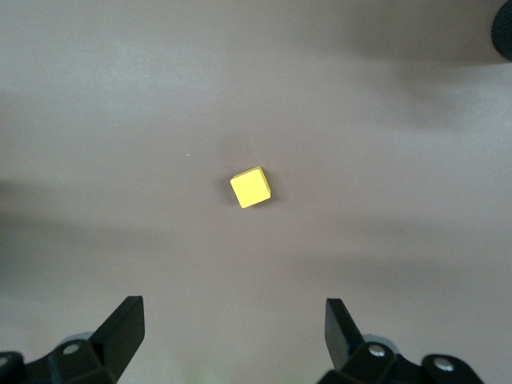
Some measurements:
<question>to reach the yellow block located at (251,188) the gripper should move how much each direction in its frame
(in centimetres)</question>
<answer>right 0.4, up 3.0 and forward 32.5</answer>
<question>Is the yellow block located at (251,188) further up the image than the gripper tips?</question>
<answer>yes</answer>
